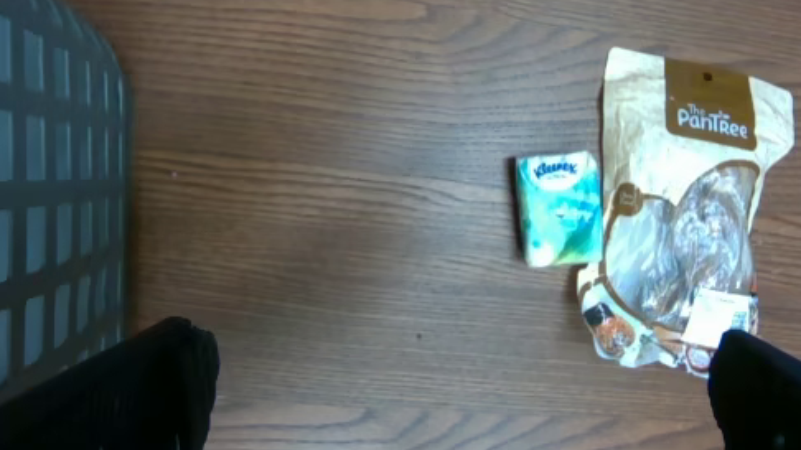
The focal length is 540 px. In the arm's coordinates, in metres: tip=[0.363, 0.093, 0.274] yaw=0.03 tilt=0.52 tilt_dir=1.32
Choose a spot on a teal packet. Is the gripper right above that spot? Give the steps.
Teal packet: pixel (559, 178)
Spot straight below the gripper: (394, 227)
Error right in the picture ≈ 0.109 m
Error up in the picture ≈ 0.035 m
Picture right, in the arm's axes = (cos(yaw), sin(yaw)) = (cos(0.03), sin(0.03)) = (1.000, 0.030)
Picture up, in the arm's axes = (-sin(yaw), cos(yaw)) = (-0.030, 1.000)
Move = error right × picture right + error up × picture up = 0.109 × (1.000, 0.030) + 0.035 × (-0.030, 1.000) = (0.108, 0.038) m
New position = tip + move = (0.363, 0.093) + (0.108, 0.038) = (0.471, 0.131) m
Distance to move = √(0.108² + 0.038²) = 0.114 m
Lined up (within 0.02 m)? 0.114 ≥ 0.02, so no
